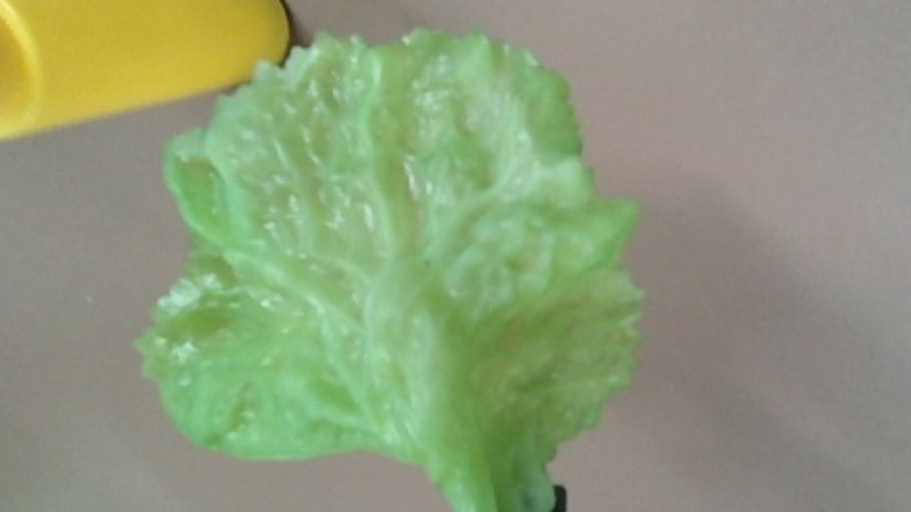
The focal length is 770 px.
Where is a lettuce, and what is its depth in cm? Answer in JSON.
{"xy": [407, 289], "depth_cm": 14.3}
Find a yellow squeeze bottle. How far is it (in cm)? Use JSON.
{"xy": [34, 50], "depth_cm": 21.3}
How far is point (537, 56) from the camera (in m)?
0.312
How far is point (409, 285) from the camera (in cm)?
14.4
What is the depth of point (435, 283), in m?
0.144
